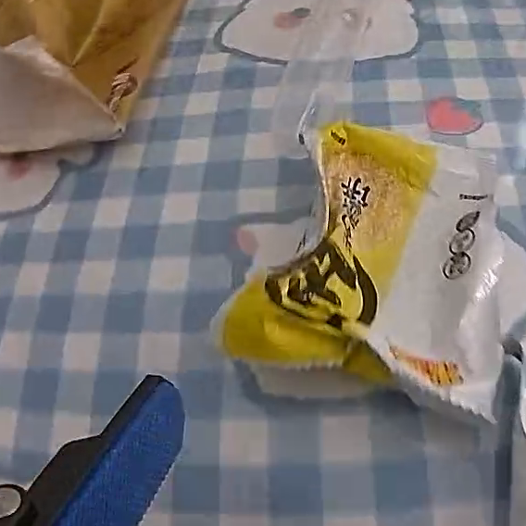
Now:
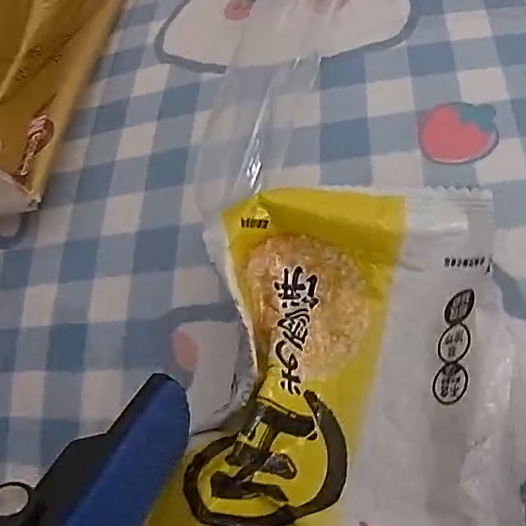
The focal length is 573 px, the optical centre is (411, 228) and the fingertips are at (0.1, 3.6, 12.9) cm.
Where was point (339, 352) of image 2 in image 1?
[378, 238]
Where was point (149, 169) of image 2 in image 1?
[215, 122]
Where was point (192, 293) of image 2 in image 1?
[254, 204]
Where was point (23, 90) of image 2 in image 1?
[100, 56]
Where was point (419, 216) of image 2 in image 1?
[445, 160]
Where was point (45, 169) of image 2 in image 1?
[128, 111]
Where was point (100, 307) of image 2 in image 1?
[172, 213]
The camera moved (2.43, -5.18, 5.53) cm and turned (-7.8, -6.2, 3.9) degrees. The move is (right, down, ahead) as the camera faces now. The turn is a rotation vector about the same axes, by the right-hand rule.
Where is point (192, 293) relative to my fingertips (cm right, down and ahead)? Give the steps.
Match in image 1: (254, 204)
Lens distortion: large, but it has little effect on this depth
With the camera's turn undone = (254, 204) rotated by (7.8, 6.2, -3.9) degrees = (313, 135)
Shift in y = 135 − 293 = -158 px
Pixels from centre = 135 − 228 = -93 px
Depth = (focal length × move down − pixels from centre × move ahead) ÷ shift = (573 × (-5.18) − (-93) × 5.53) ÷ (-158) = (-2968.14 − (-514.29)) ÷ (-158) = -2453.85 ÷ (-158) = 15.5 cm
Right of the camera ≈ -6.3 cm
Down from the camera ≈ 1.9 cm
Offset = (right, down, depth) − fingertips = (-6.3, 1.9, 15.5) − (0.1, 3.6, 12.9) = (-6.4, -1.7, 2.6) cm
Between the fingers? no
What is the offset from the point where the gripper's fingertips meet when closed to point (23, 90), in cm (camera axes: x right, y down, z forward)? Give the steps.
Match in image 1: (100, 56)
Lens distortion: too large to triangulate
Depth ≈ 18.6 cm
Right of the camera ≈ -15.6 cm
Down from the camera ≈ -5.5 cm
Offset = (right, down, depth) − fingertips = (-15.6, -5.5, 18.6) − (0.1, 3.6, 12.9) = (-15.7, -9.1, 5.7) cm
Between the fingers? no
